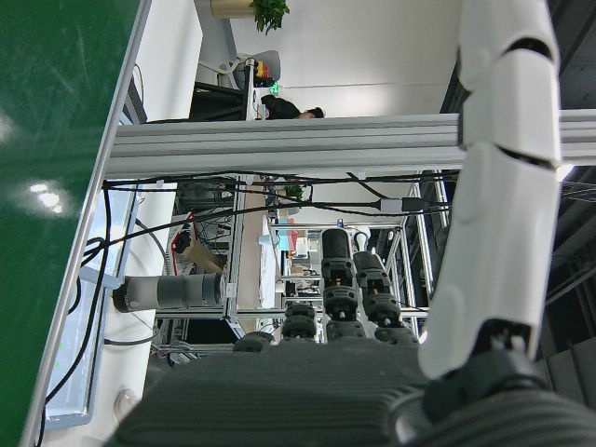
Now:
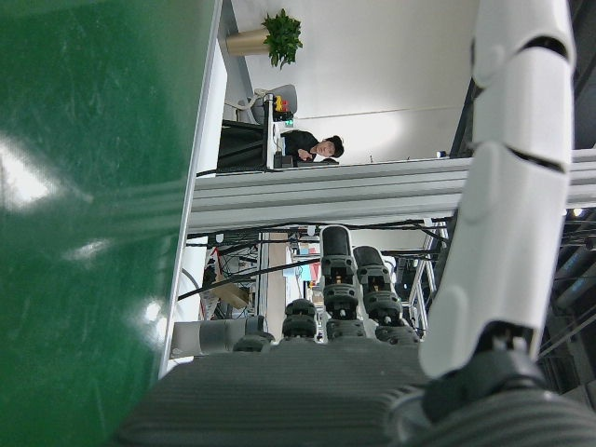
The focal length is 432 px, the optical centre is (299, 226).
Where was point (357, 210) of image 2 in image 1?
[292, 161]
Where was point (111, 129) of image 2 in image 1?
[3, 45]
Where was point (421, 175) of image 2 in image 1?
[356, 129]
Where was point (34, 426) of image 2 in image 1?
out of view
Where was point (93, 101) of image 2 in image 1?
out of view
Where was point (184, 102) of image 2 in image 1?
[108, 37]
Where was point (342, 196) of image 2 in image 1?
[278, 146]
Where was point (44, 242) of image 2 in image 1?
out of view
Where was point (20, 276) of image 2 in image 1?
out of view
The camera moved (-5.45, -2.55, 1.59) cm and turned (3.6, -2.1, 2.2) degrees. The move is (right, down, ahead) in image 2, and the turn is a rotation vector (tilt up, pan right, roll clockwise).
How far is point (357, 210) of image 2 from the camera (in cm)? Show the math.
Same point in image 1: (292, 161)
Lens distortion: small
Without the rotation = (292, 161) rotated by (-3.6, 2.1, -2.2) degrees = (306, 189)
Disparity in x = 306 - 357 = -51 px
Pixels from centre = 306 - 299 = 7 px
Depth = (focal length * move right - pixels from centre * move ahead) / disparity = (432 * (-5.45) - 7 * 1.59) / (-51) = (-2354.4 - 11.13) / (-51) = -2365.53 / (-51) = 46.4 cm
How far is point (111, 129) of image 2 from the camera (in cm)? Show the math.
Same point in image 1: (3, 45)
Lens distortion: small
Without the rotation = (3, 45) rotated by (-3.6, 2.1, -2.2) degrees = (26, 91)
Disparity in x = 26 - 111 = -85 px
Pixels from centre = 26 - 299 = -273 px
Depth = (focal length * move right - pixels from centre * move ahead) / disparity = (432 * (-5.45) - (-273) * 1.59) / (-85) = (-2354.4 - (-434.07)) / (-85) = -1920.33 / (-85) = 22.6 cm
